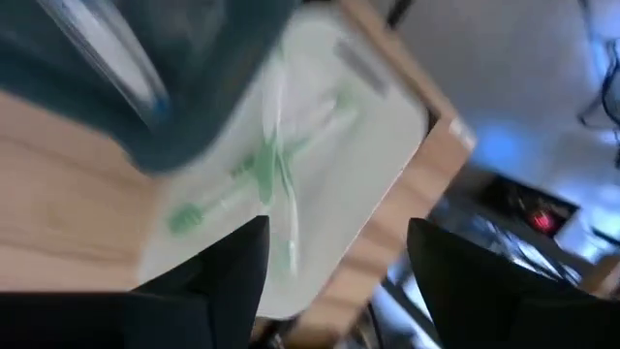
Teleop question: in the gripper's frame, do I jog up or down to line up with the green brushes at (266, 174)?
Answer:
Down.
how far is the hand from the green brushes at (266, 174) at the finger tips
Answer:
16.3 cm.
